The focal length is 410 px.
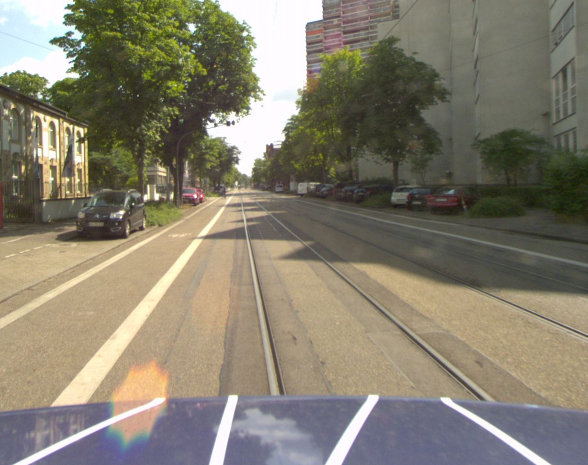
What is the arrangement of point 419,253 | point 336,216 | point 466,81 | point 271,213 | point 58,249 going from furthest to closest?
point 466,81
point 271,213
point 336,216
point 58,249
point 419,253

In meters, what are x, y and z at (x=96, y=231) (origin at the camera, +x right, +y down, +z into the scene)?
(-6.55, -0.02, 12.92)

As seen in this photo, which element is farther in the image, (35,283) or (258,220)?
(258,220)

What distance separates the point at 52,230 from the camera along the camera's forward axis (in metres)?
15.3

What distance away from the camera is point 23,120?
25139mm

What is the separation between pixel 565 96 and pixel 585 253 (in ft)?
77.1

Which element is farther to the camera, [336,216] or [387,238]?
[336,216]

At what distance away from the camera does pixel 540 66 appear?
2955cm

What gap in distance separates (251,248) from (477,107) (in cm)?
3131

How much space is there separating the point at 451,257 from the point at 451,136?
3754 centimetres

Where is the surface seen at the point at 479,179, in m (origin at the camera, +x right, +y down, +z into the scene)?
(14.89, -4.54, 36.62)

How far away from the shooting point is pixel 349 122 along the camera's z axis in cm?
3207

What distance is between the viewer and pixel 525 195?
25.2 m

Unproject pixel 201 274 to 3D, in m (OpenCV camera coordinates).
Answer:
(-1.86, 0.82, 8.10)

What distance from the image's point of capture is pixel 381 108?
98.8ft

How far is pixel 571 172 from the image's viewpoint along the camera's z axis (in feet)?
50.6

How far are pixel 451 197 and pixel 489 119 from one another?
13.0 metres

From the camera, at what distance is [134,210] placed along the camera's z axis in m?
14.0

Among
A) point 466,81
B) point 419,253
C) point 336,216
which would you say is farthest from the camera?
point 466,81

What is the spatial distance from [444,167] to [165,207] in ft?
104

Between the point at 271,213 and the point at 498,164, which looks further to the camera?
the point at 498,164

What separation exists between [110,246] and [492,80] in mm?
28777

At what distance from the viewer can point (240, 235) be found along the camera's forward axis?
1412 centimetres
